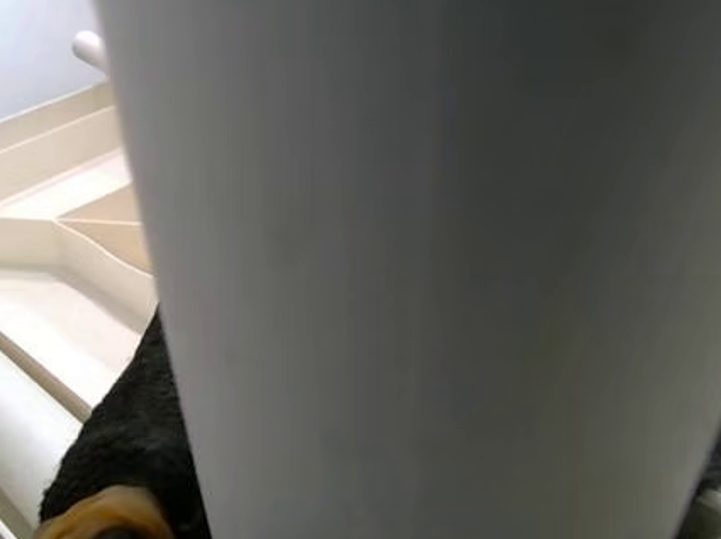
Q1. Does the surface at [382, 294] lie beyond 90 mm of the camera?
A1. No

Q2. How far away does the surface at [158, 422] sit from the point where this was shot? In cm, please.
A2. 6.5 cm

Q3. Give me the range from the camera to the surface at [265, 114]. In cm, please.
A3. 4.2 cm

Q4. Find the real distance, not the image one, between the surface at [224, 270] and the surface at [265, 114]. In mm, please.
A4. 13 mm

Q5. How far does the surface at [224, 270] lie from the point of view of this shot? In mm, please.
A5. 49 mm

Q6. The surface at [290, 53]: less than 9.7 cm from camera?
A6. Yes

